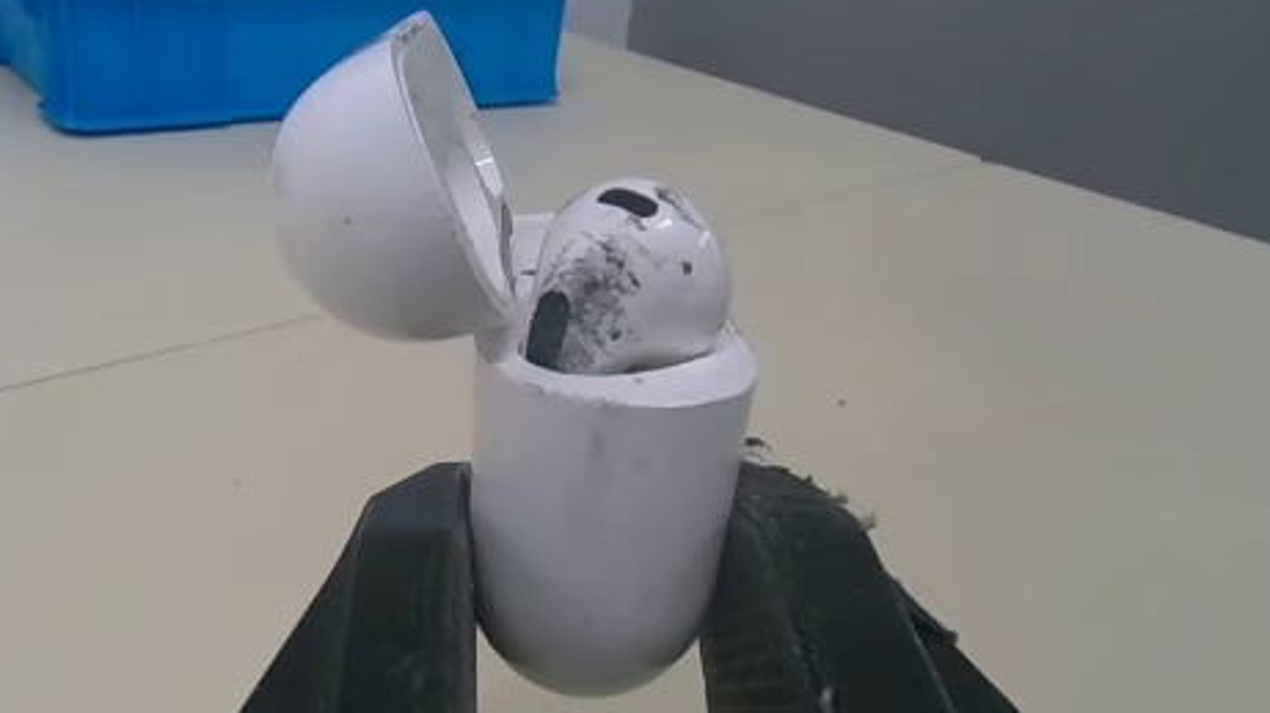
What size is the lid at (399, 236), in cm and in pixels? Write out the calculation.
Physical size ≈ 1.9 cm
Opposite edges: (338, 65), (435, 337)
Size in the image = √((435 − 338)² + (337 − 65)²) = 289 px
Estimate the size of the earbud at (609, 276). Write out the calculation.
Physical size ≈ 1.3 cm
Opposite edges: (538, 276), (728, 276)
Size in the image = 728 − 538 = 190 px
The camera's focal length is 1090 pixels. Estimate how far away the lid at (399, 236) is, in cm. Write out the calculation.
Depth = focal length × physical size / size in the image = 1090 × 1.9 / 289 = 7.2 cm
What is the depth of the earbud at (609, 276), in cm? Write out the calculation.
Depth = focal length × physical size / size in the image = 1090 × 1.3 / 190 = 7.5 cm
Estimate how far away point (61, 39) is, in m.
0.465
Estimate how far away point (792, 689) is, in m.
0.066
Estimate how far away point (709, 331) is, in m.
0.075
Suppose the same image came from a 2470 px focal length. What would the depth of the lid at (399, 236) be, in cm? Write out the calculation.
Depth = focal length × physical size / size in the image = 2470 × 1.9 / 289 = 16.2 cm
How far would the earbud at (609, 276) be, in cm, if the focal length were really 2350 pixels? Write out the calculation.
Depth = focal length × physical size / size in the image = 2350 × 1.3 / 190 = 16.1 cm
